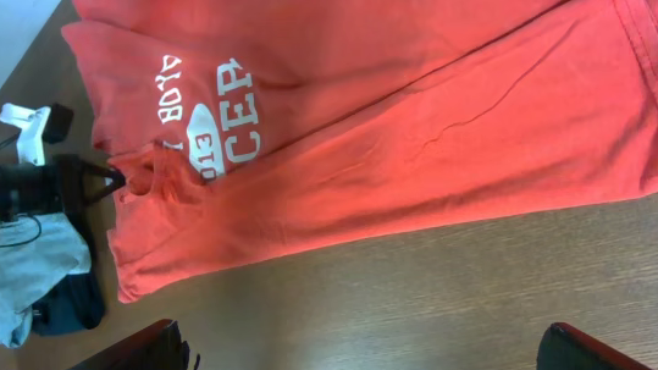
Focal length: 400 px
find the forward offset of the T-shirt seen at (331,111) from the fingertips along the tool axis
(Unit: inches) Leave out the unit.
11.8
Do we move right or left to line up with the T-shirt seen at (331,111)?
left
